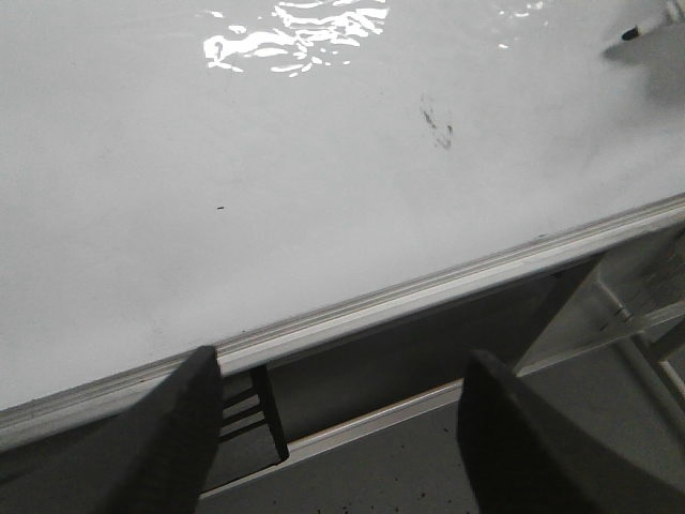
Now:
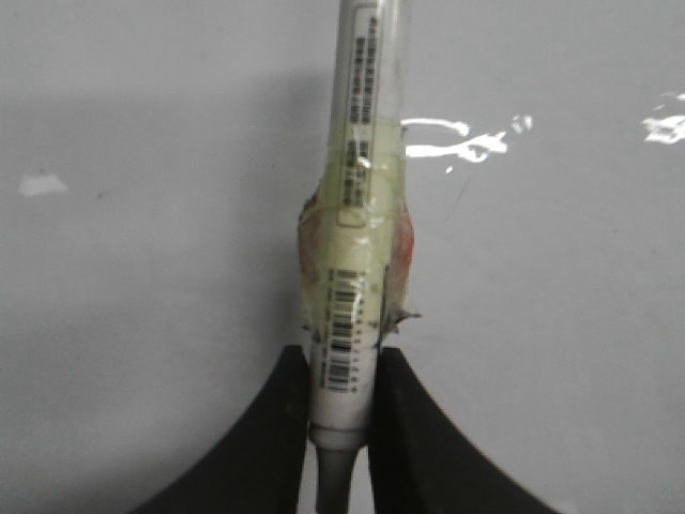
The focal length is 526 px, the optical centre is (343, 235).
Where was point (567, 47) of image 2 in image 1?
out of view
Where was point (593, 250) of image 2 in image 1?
[333, 96]
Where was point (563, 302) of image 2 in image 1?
[319, 138]
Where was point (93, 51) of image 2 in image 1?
out of view
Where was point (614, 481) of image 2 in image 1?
[381, 258]
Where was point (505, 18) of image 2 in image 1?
out of view
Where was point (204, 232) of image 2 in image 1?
[22, 125]
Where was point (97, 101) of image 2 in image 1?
out of view
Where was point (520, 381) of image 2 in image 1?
[301, 200]
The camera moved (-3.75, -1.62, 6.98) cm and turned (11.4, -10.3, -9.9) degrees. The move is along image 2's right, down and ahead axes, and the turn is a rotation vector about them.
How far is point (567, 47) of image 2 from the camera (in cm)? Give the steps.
Same point in image 1: out of view, so can't triangulate
Estimated depth ≈ 17.0 cm
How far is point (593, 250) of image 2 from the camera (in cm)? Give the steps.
Same point in image 1: (333, 96)
Lens distortion: small
With the camera's turn undone = (333, 96) rotated by (-11.4, 10.3, 9.9) degrees = (442, 211)
Disparity in x = 442 - 593 = -151 px
Pixels from centre = 442 - 343 = 99 px
Depth = (focal length × move right - pixels from centre × move ahead) / disparity = (526 × (-3.75) - 99 × 6.98) / (-151) = (-1972.5 - 691.02) / (-151) = -2663.52 / (-151) = 17.6 cm
